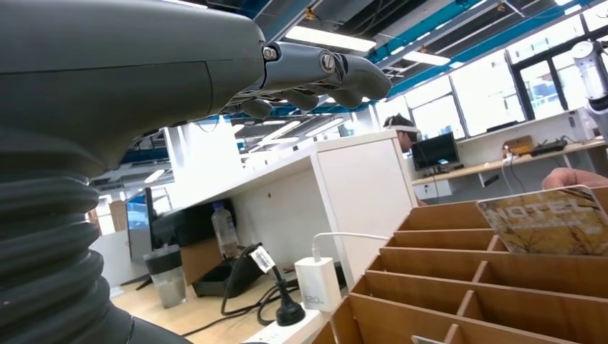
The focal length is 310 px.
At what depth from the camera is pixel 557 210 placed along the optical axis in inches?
6.21

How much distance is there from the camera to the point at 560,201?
0.15 metres

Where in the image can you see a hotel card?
(548, 218)

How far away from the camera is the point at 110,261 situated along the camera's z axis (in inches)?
54.70
